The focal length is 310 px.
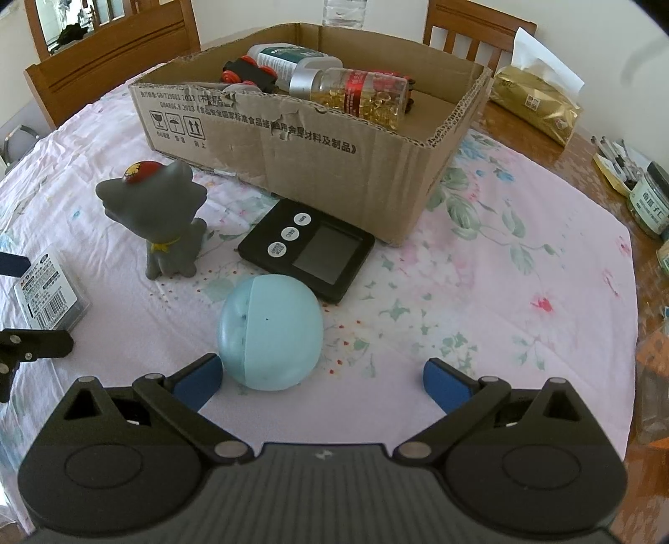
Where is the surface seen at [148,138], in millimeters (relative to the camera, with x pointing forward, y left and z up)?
(231, 162, 137)

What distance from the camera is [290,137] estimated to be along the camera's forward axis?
158 millimetres

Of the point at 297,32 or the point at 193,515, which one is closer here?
the point at 193,515

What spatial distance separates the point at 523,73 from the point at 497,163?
21.8 cm

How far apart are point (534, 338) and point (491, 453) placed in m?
0.146

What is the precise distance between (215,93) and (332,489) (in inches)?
7.93

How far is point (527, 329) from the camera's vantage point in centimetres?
16.2

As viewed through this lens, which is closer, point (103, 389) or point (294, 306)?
point (103, 389)

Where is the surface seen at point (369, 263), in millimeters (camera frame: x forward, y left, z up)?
(183, -27, 14)

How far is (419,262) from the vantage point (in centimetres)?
18.5

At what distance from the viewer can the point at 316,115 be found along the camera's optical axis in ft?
0.452

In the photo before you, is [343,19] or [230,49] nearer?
[230,49]

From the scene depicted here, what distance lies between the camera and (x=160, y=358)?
0.150m

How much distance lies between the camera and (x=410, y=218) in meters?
0.164

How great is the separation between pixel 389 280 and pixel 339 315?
0.037 metres

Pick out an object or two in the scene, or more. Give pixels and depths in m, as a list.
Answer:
- cardboard box (334,167): 0.160 m
- grey toy cat (167,221): 0.144 m
- pale blue egg-shaped case (269,332): 0.137 m
- black timer (309,248): 0.179 m

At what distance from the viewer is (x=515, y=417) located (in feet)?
0.249

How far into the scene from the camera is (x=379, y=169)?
145 mm
